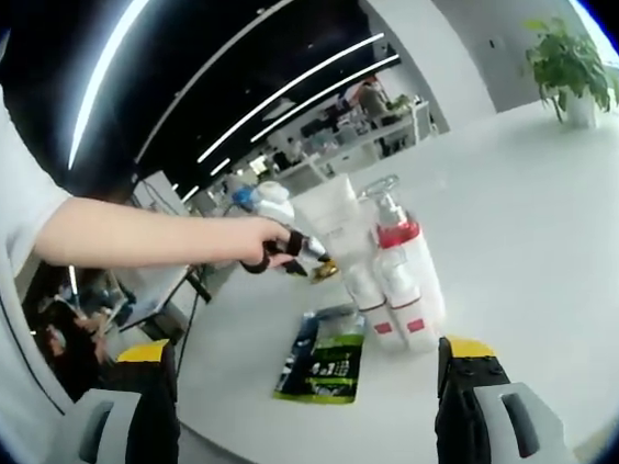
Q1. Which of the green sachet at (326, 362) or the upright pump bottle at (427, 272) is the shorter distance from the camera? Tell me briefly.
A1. Closer: the upright pump bottle

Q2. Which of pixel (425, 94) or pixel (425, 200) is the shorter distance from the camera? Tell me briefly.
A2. Closer: pixel (425, 200)

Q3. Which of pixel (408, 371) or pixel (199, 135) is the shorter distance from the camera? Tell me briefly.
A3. Closer: pixel (408, 371)

